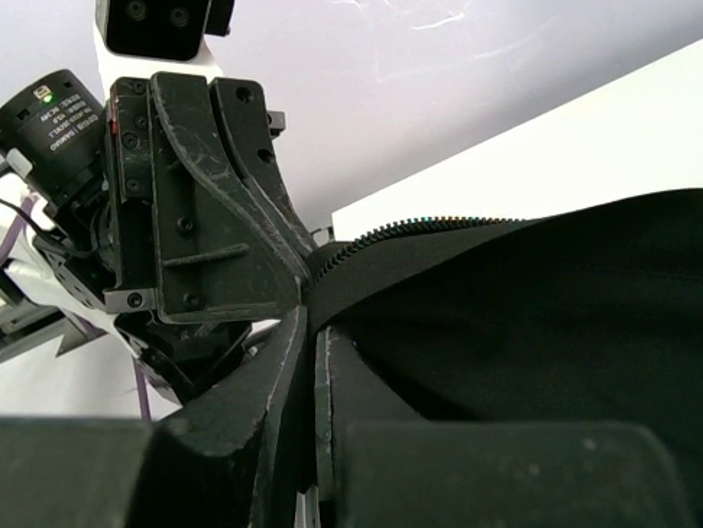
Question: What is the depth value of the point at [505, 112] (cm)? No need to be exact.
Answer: 70 cm

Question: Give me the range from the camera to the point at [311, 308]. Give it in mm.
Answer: 167 mm

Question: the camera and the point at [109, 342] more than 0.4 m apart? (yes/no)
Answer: yes

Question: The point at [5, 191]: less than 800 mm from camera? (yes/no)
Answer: yes

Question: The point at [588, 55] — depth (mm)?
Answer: 675 mm

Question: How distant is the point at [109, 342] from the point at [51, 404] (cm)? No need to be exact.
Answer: 10 cm

